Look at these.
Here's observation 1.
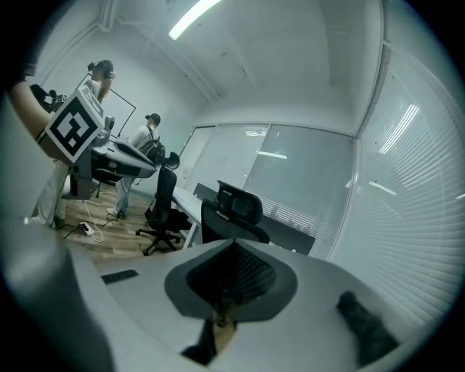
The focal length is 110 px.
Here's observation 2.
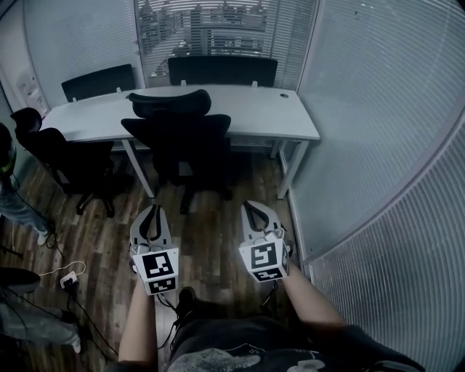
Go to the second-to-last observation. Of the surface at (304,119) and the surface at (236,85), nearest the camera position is the surface at (304,119).
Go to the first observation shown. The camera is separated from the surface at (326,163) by 1.11 meters.
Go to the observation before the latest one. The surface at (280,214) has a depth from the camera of 1.21 meters.
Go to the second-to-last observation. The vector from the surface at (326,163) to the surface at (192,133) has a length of 3.23 meters.
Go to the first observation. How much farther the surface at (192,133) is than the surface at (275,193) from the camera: 1.61 meters.
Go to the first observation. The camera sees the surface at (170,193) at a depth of 1.11 meters.
